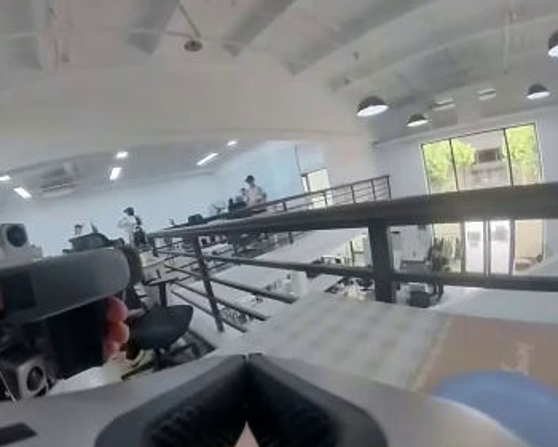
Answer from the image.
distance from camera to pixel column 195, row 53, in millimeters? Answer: about 3158mm
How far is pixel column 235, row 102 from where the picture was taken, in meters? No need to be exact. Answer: about 3.80m
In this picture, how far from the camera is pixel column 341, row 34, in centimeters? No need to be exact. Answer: about 367cm
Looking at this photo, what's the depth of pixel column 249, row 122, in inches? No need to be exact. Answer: about 157in
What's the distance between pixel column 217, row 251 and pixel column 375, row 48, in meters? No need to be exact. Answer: about 4.99m
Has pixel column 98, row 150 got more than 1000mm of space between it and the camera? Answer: yep
